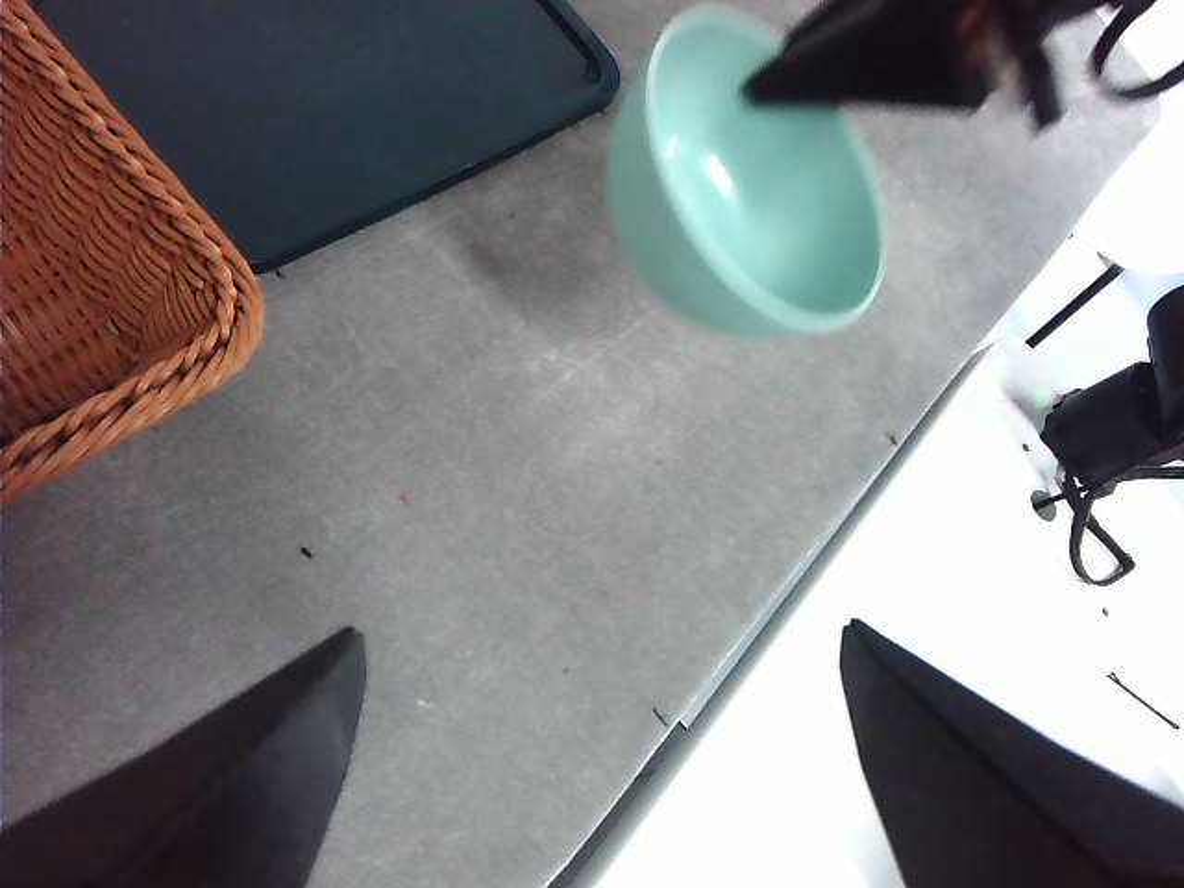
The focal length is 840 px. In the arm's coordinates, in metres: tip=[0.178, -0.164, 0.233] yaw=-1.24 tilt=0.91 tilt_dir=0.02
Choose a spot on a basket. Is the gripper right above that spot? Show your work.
Basket: at (93, 278)
Going straight down, the gripper lands at: (393, 795)
Offset right in the image ≈ -0.131 m
Offset up in the image ≈ 0.167 m
Image right, in the arm's axes = (cos(yaw), sin(yaw)) = (cos(-1.24), sin(-1.24)) = (0.325, -0.946)
Image up, in the arm's axes = (-sin(yaw), cos(yaw)) = (0.946, 0.325)
Move = offset right × image right + offset up × image up = -0.131 × (0.325, -0.946) + 0.167 × (0.946, 0.325) = (0.115, 0.178) m
Target = tip + move = (0.178, -0.164) + (0.115, 0.178) = (0.293, 0.014) m
Length of the move = √(0.115² + 0.178²) = 0.212 m
Lined up (within 0.02 m)? 0.212 ≥ 0.02, so no
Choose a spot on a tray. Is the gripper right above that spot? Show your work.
Tray: at (317, 111)
Going straight down, the gripper lands at: (393, 795)
Offset right in the image ≈ -0.070 m
Offset up in the image ≈ 0.288 m
Image right, in the arm's axes = (cos(yaw), sin(yaw)) = (cos(-1.24), sin(-1.24)) = (0.325, -0.946)
Image up, in the arm's axes = (-sin(yaw), cos(yaw)) = (0.946, 0.325)
Move = offset right × image right + offset up × image up = -0.070 × (0.325, -0.946) + 0.288 × (0.946, 0.325) = (0.250, 0.160) m
Target = tip + move = (0.178, -0.164) + (0.250, 0.160) = (0.428, -0.004) m
Length of the move = √(0.250² + 0.160²) = 0.297 m
Lined up (within 0.02 m)? 0.297 ≥ 0.02, so no
